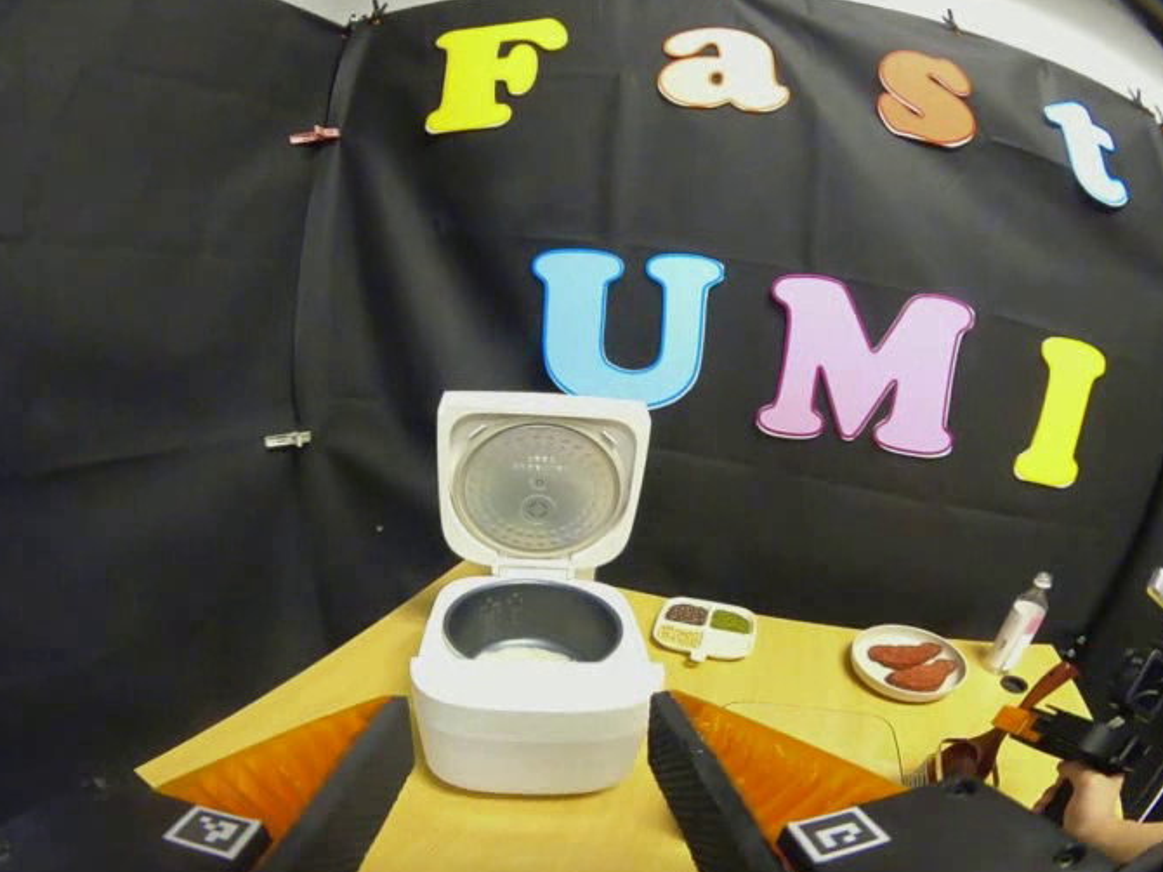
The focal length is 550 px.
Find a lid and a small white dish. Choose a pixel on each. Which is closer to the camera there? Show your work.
Lid: pixel (542, 450), depth ~ 63.5 cm
Small white dish: pixel (889, 633), depth ~ 73.4 cm
Depths: 63.5 < 73.4
Answer: lid
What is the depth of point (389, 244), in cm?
100.8
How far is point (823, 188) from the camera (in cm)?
73.0
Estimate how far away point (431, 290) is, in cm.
101.5
